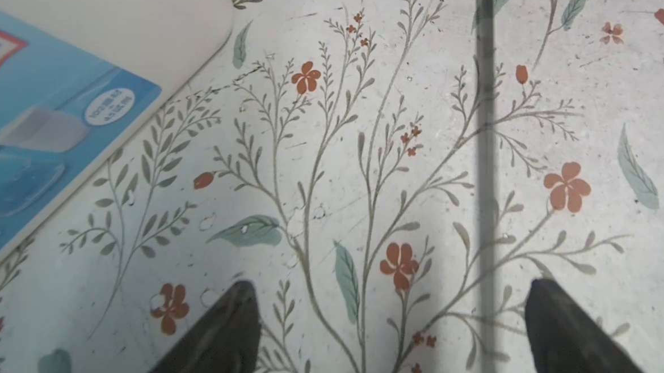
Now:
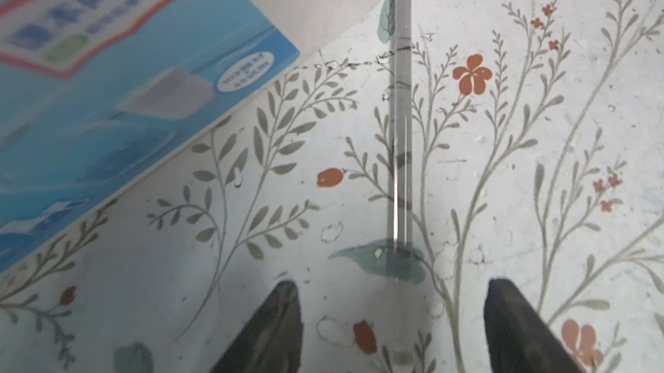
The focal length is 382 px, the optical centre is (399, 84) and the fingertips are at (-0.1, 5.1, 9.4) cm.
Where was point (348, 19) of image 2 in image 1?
[203, 56]
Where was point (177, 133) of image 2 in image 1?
[66, 165]
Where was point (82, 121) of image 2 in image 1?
out of view
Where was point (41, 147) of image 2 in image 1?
out of view
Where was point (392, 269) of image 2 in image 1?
[256, 239]
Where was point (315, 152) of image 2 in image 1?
[191, 163]
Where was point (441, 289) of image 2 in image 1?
[294, 244]
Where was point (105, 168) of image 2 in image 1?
[5, 199]
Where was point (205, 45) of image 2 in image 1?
[56, 86]
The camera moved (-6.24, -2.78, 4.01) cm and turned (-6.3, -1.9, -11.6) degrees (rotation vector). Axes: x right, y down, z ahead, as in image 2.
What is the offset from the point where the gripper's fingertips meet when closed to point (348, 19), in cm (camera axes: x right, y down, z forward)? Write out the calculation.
Match in image 1: (203, 56)
Lens distortion: small
With the camera's turn undone = (203, 56) rotated by (6.3, 1.9, 11.6) degrees = (229, -24)
Shift in x = 229 − 348 = -119 px
Pixels from centre = 229 − 399 = -170 px
Depth = (focal length × move right − pixels from centre × move ahead) ÷ shift = (382 × (-6.24) − (-170) × 4.01) ÷ (-119) = (-2383.68 − (-681.7)) ÷ (-119) = -1701.98 ÷ (-119) = 14.3 cm
Right of the camera = (x − centre x) × depth ÷ focal length = (348 − 399) × 14.3 ÷ 382 = -1.9 cm
Down from the camera = (y − centre y) × depth ÷ focal length = (19 − 84) × 14.3 ÷ 382 = -2.4 cm
From the fingertips = (right, down, depth) − fingertips = (-1.9, -2.4, 14.3) − (-0.1, 5.1, 9.4) = (-1.8, -7.5, 4.9) cm
Between the fingers? no
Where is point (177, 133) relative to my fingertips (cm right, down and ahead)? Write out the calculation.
Match in image 1: (66, 165)
Lens distortion: small
With the camera's turn undone = (66, 165) rotated by (6.3, 1.9, 11.6) degrees = (85, 56)
Shift in x = 85 − 177 = -92 px
Pixels from centre = 85 − 399 = -314 px
Depth = (focal length × move right − pixels from centre × move ahead) ÷ shift = (382 × (-6.24) − (-314) × 4.01) ÷ (-92) = (-2383.68 − (-1259.14)) ÷ (-92) = -1124.54 ÷ (-92) = 12.2 cm
Right of the camera = (x − centre x) × depth ÷ focal length = (177 − 399) × 12.2 ÷ 382 = -7.1 cm
Down from the camera = (y − centre y) × depth ÷ focal length = (133 − 84) × 12.2 ÷ 382 = 1.6 cm
From the fingertips = (right, down, depth) − fingertips = (-7.1, 1.6, 12.2) − (-0.1, 5.1, 9.4) = (-7.0, -3.5, 2.8) cm
Between the fingers? no
